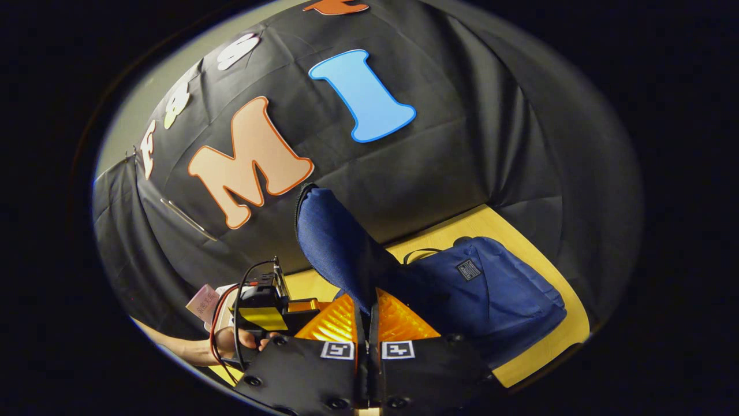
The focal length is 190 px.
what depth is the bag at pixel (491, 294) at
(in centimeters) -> 22.8
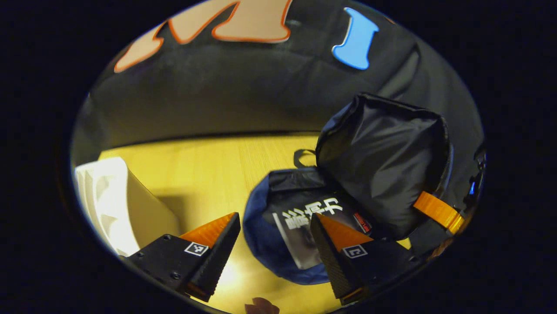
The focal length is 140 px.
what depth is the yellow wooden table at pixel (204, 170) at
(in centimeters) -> 32.7
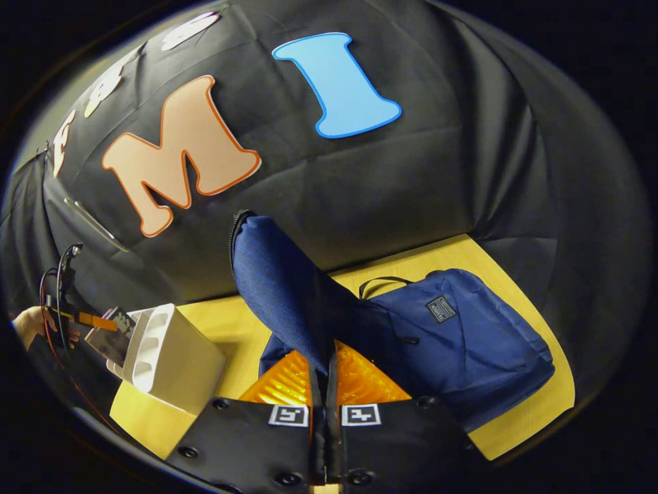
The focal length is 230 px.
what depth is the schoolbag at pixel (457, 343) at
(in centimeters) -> 23.9
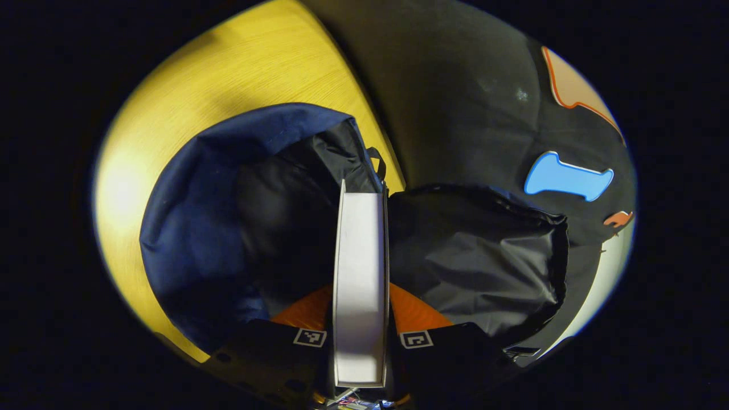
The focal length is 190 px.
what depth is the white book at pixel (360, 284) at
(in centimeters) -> 11.3
